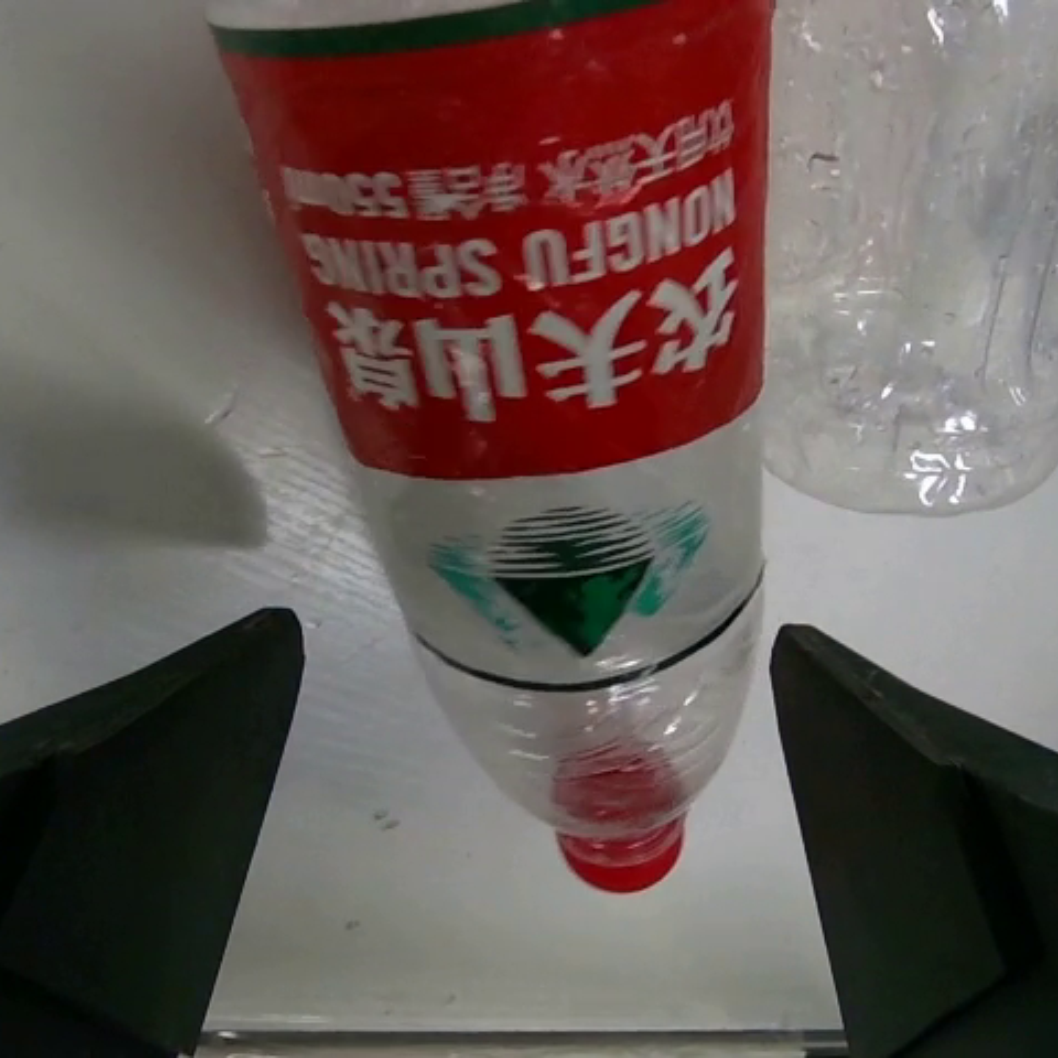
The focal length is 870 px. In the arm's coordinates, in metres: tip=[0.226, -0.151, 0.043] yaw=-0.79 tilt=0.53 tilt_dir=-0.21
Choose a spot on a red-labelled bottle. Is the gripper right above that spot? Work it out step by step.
Red-labelled bottle: pixel (523, 331)
Spot straight below the gripper: (531, 633)
Gap right in the image ≈ -0.012 m
Gap up in the image ≈ 0.066 m
Image right, in the arm's axes = (cos(yaw), sin(yaw)) = (cos(-0.79), sin(-0.79)) = (0.704, -0.710)
Image up, in the arm's axes = (-sin(yaw), cos(yaw)) = (0.710, 0.704)
Move = gap right × image right + gap up × image up = -0.012 × (0.704, -0.710) + 0.066 × (0.710, 0.704) = (0.038, 0.055) m
New position = tip + move = (0.226, -0.151) + (0.038, 0.055) = (0.264, -0.096) m
Distance to move = √(0.038² + 0.055²) = 0.067 m
Lined up (within 0.02 m)? 0.067 ≥ 0.02, so no
